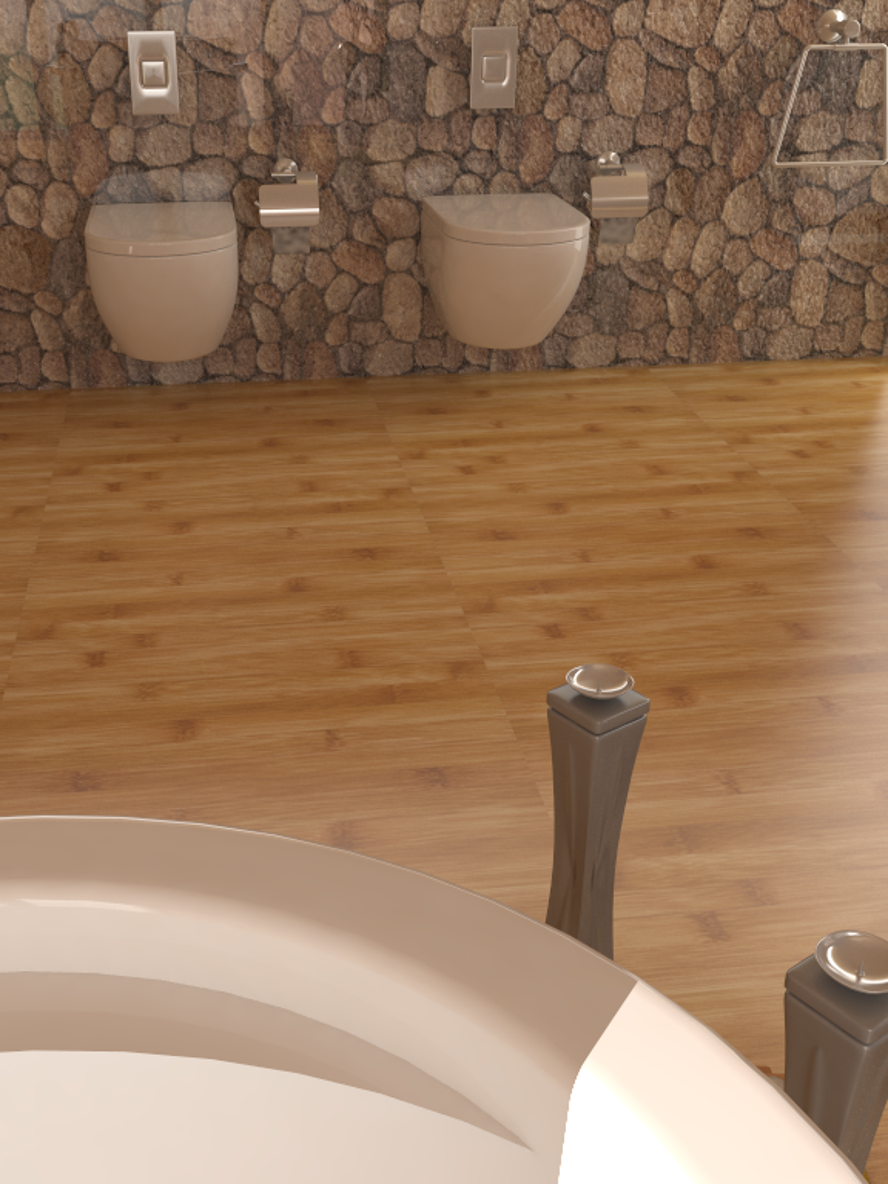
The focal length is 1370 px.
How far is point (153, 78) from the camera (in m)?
3.476
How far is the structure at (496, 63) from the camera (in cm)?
357.6
